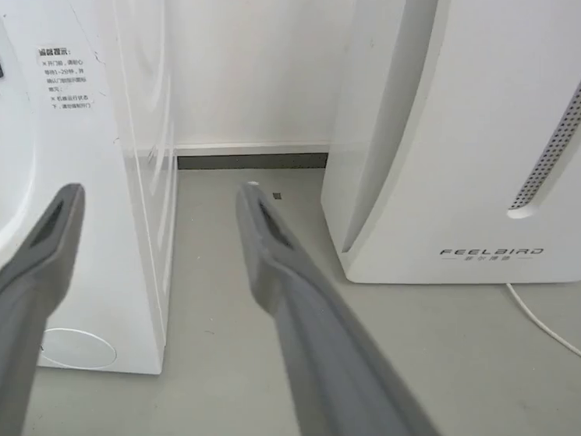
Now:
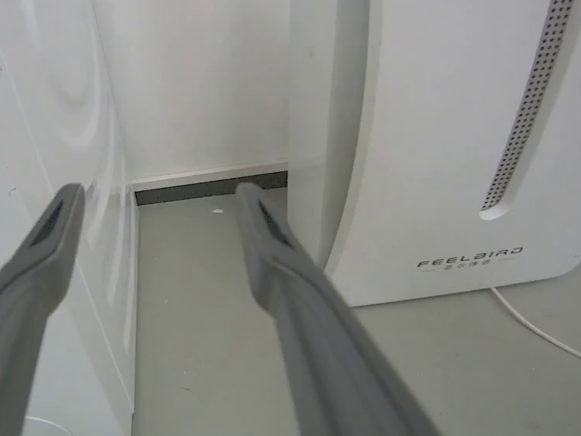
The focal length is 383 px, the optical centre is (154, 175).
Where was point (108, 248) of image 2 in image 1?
[160, 202]
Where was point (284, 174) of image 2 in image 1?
[324, 155]
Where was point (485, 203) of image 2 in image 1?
[514, 203]
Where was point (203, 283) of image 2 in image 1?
[234, 246]
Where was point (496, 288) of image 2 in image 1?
[511, 284]
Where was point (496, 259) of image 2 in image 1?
[516, 256]
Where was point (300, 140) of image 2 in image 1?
[347, 124]
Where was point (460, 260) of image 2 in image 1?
[481, 252]
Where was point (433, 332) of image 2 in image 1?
[445, 316]
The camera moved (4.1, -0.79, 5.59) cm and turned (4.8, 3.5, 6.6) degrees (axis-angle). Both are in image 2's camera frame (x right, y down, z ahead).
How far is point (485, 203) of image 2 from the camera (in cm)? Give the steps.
Match in image 1: (514, 203)
Lens distortion: too large to triangulate
Depth ~ 46.5 cm
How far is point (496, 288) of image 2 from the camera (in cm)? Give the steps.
Match in image 1: (511, 284)
Lens distortion: too large to triangulate
Depth ~ 57.9 cm
